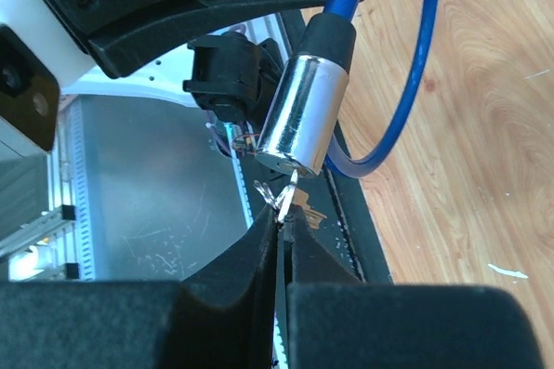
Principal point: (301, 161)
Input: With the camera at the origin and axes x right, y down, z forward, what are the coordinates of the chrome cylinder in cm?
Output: (0.0, -1.3, 13.9)
